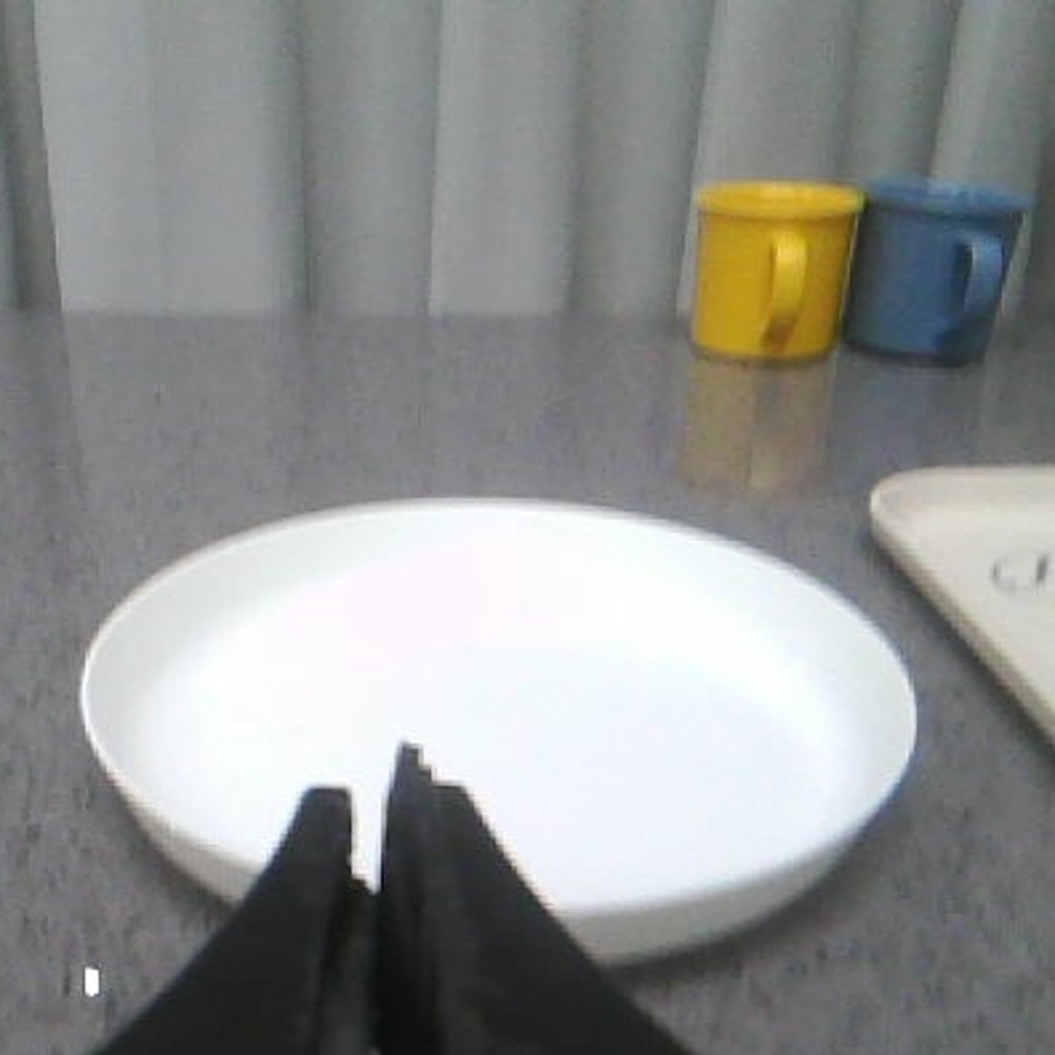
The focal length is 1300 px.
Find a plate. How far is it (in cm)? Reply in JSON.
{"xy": [675, 725], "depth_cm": 31.2}
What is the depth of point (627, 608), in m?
0.364
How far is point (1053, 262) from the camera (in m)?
0.711
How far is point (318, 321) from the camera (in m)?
0.698
